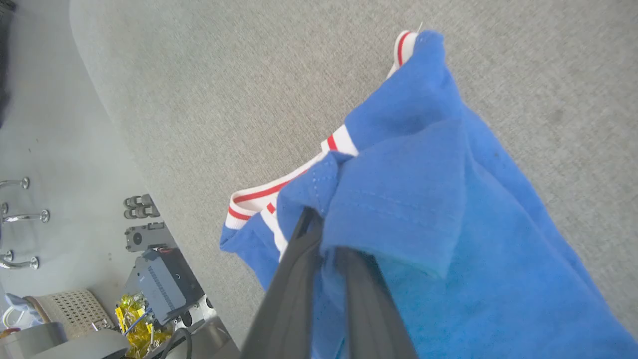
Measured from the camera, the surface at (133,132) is 9.5 inches away.
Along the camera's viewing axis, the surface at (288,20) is 6.9 inches out.
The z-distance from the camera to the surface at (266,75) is 7.0 inches.
